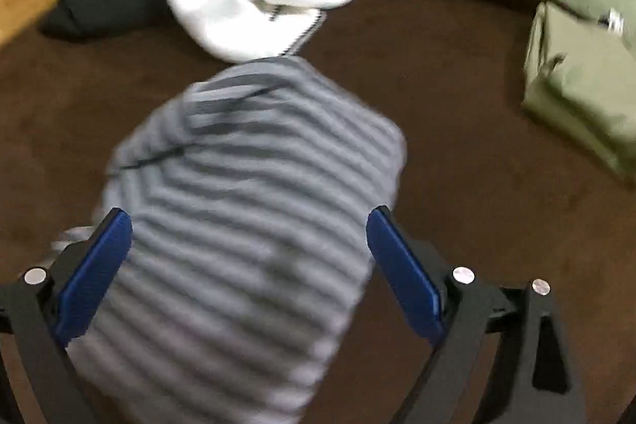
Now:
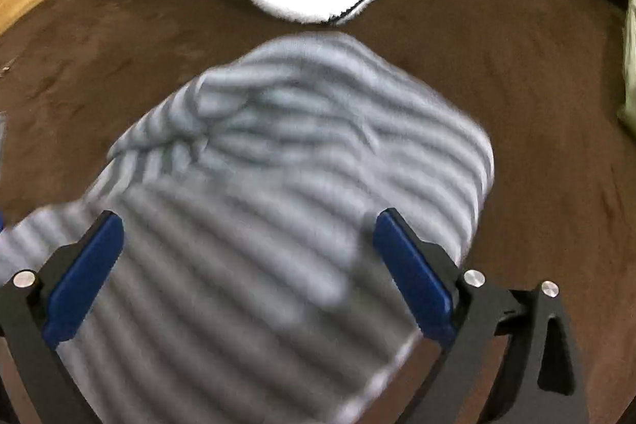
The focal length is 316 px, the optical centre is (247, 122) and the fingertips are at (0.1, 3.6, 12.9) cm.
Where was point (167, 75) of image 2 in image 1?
[139, 115]
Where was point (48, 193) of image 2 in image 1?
[47, 221]
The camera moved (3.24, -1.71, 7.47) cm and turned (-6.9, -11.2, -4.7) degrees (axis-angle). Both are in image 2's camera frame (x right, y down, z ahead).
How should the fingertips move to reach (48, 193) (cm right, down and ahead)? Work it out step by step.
In image 1: (47, 221)
Lens distortion: too large to triangulate
Depth ≈ 28.1 cm
Right of the camera ≈ -21.1 cm
Down from the camera ≈ 7.5 cm
Offset = (right, down, depth) − fingertips = (-21.1, 7.5, 28.1) − (0.1, 3.6, 12.9) = (-21.2, 3.9, 15.2) cm
Would the fingertips close on that exact spot? no
